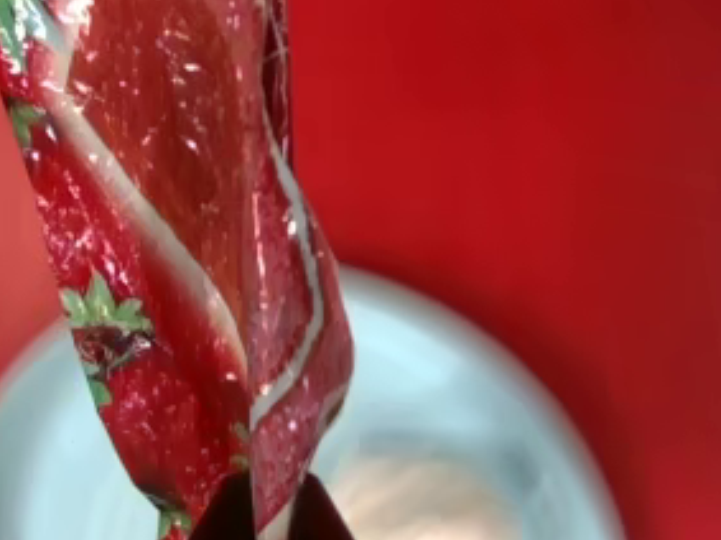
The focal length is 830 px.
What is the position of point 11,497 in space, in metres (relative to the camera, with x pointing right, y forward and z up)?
(-0.103, 0.239, -0.067)

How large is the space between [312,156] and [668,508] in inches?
5.34

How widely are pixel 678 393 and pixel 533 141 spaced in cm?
7.7

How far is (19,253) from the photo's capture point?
238mm

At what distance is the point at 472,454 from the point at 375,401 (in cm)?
2.9

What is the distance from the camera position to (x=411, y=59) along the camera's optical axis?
0.734 feet

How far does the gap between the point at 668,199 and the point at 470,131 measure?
0.054 m

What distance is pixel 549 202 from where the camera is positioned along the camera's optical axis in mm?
227

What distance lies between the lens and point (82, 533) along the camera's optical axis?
0.795 feet

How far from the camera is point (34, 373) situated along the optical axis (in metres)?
0.225

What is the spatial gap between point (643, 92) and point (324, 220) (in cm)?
9.0

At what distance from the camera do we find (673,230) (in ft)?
0.744

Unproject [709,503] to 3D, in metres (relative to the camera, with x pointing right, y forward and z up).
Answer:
(0.092, 0.237, -0.062)

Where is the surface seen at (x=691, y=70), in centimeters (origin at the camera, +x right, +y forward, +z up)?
(8.5, 22.0, 5.2)

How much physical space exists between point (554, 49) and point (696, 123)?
41 mm

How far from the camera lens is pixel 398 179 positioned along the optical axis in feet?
0.750

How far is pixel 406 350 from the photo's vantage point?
0.226 m

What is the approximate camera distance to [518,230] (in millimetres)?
229
